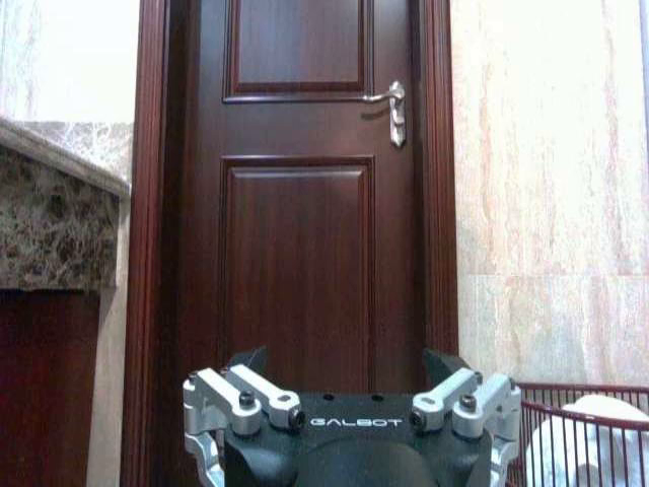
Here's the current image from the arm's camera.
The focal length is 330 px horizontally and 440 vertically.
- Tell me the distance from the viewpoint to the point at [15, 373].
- Relative to the camera, the point at [15, 373] sits at a depth of 0.602 metres.
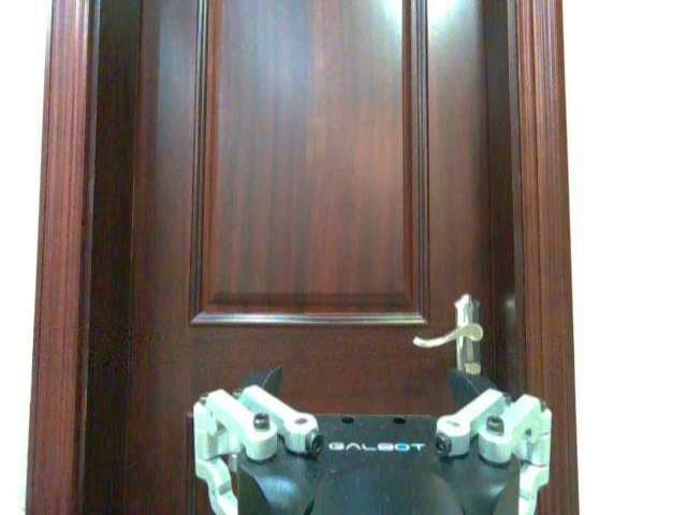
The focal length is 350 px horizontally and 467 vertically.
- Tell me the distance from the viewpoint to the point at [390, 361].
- Relative to the camera, the point at [390, 361] sits at a depth of 0.626 metres.
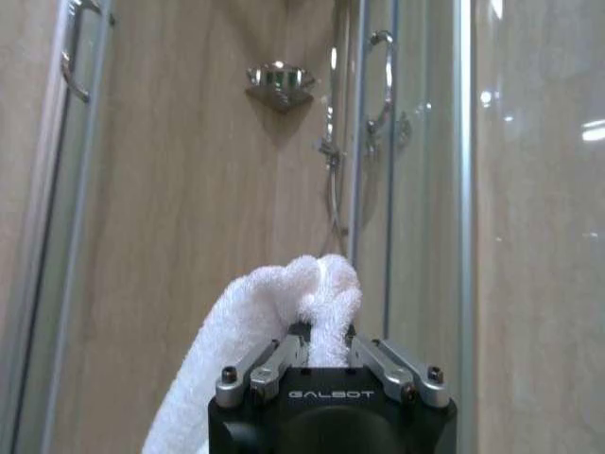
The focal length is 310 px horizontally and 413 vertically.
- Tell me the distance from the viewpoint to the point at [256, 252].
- Relative to the camera, the point at [256, 252] sits at a depth of 1.355 metres.
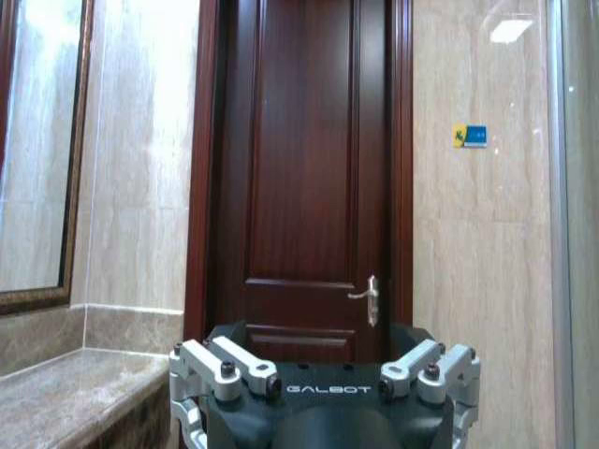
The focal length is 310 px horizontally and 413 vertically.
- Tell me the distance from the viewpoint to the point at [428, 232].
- Relative to the camera, the point at [428, 232] sits at a depth of 1.097 metres.
